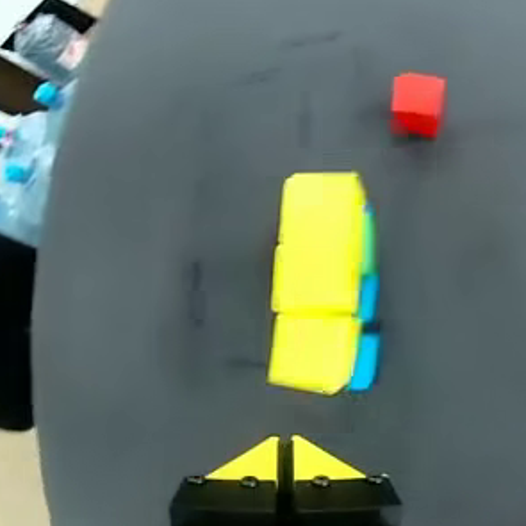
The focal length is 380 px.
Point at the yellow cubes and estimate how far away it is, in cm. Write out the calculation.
Pixel: (320, 245)
Edge pixels: (273, 277), (356, 283)
Span in pixels = √((356 - 273)² + (283 - 277)²) = 83 px
Actual span ≈ 3.5 cm
Distance = focal length × actual span / span in pixels = 380 × 3.5 / 83 = 16.0 cm
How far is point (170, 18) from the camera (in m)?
0.32
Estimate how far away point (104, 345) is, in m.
0.30
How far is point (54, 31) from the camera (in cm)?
114.7
